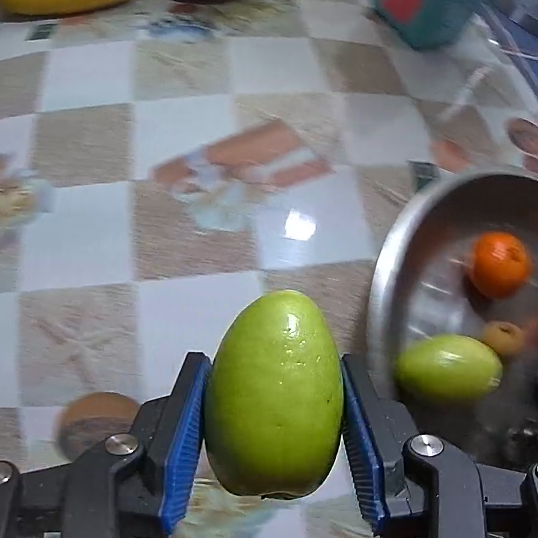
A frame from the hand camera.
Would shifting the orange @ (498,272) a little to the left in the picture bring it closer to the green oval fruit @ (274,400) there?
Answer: Yes.
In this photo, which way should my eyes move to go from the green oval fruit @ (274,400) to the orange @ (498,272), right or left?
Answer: Right.
